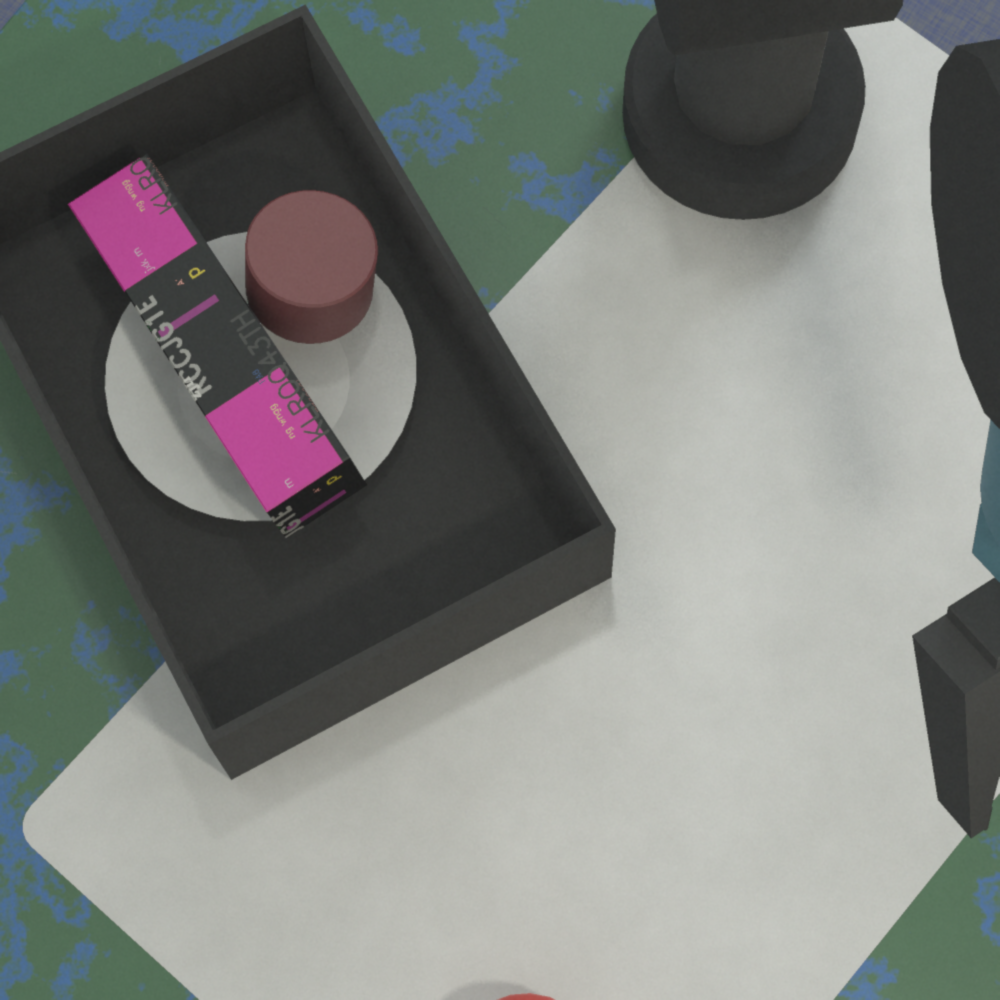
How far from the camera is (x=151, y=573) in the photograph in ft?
3.548

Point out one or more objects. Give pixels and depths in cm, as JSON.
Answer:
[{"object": "box", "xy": [218, 347], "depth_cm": 105.1}]

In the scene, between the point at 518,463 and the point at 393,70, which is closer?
the point at 518,463

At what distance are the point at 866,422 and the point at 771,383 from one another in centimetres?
4.9

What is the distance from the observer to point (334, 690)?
100.7cm

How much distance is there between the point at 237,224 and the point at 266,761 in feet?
0.888

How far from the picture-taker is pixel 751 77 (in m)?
1.048

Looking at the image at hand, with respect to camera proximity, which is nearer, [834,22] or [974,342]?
[974,342]

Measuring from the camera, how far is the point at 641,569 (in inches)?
42.52

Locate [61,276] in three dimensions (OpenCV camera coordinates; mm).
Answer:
(-216, -110, 1131)

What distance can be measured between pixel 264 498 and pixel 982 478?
463 millimetres

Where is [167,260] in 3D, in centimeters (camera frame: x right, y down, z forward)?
(-15.5, -11.2, 107.1)

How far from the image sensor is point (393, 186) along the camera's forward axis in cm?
108.5

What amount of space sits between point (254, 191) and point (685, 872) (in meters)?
0.397

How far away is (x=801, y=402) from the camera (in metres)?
1.105

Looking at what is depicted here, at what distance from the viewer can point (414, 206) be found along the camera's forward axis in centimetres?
106.0

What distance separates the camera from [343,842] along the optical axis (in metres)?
1.042

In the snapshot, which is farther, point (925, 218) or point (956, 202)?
point (925, 218)
